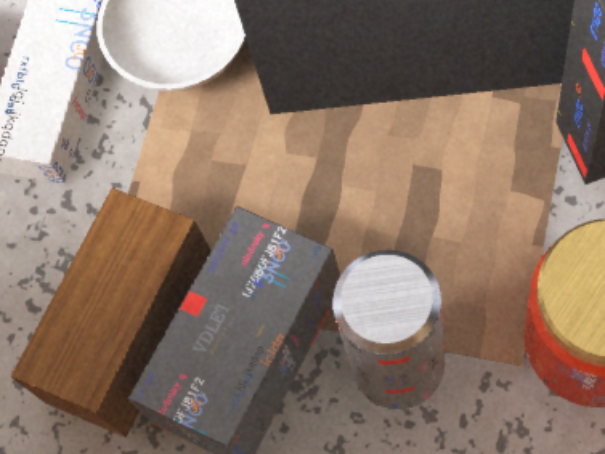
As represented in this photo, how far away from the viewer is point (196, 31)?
0.86 meters

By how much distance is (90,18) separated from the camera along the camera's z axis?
33.11 inches

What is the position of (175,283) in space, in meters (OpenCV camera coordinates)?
(-0.071, 0.031, 0.759)

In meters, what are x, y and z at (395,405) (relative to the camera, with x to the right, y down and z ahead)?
(0.052, 0.100, 0.751)

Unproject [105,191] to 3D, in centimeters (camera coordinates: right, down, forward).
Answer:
(-12.1, -2.2, 83.6)

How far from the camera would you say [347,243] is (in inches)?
31.70

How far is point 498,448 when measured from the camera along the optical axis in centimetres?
75.4

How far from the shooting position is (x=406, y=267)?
0.66 meters

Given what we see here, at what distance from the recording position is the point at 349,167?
0.82m

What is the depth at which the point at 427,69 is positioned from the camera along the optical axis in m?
0.80

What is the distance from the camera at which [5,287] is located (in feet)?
2.69

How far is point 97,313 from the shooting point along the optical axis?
0.74 meters
